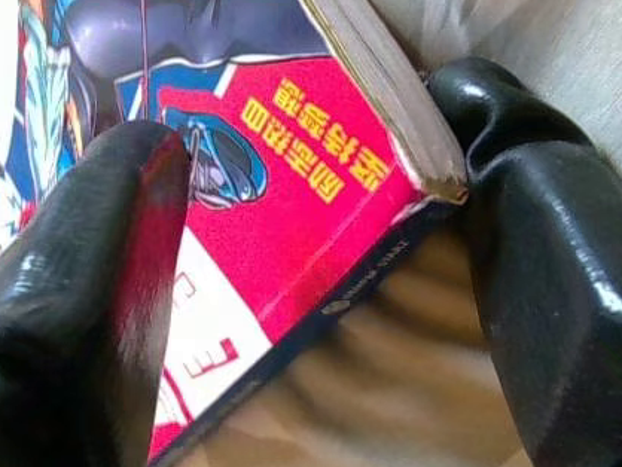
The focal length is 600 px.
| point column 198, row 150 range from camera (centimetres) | 12.0 |
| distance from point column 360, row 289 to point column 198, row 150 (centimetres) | 4.5 |
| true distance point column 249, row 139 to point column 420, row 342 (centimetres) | 4.7 |
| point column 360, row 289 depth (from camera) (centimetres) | 10.1 |
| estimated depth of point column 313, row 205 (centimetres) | 9.6 |
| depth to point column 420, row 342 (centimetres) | 10.2 |
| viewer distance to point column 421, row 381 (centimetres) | 10.4 |
